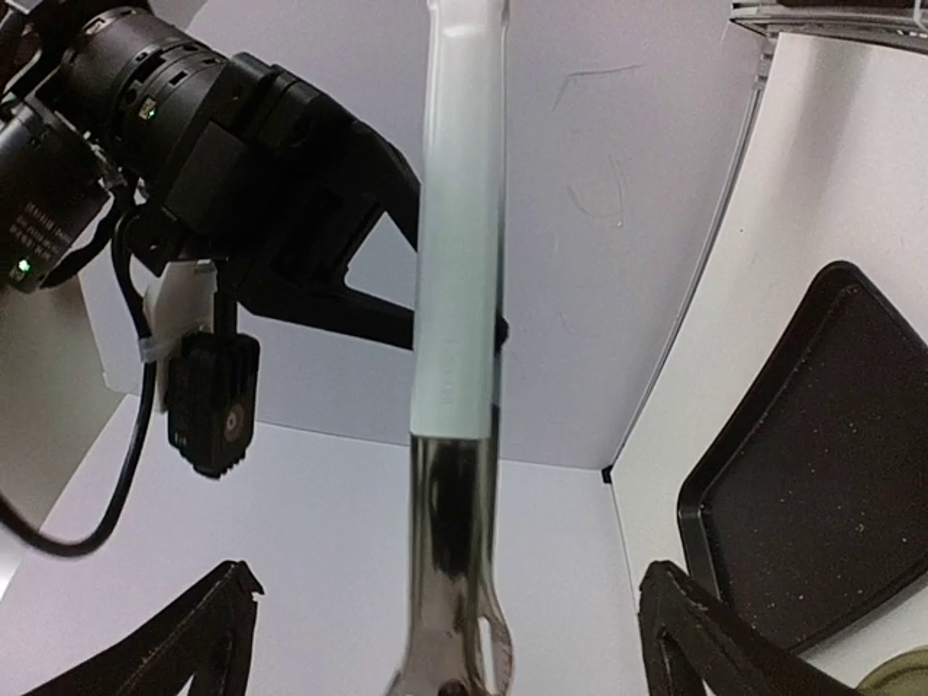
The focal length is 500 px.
Distance from the claw tips to the black tray at column 827, row 479 is estimated at 37.0 cm.
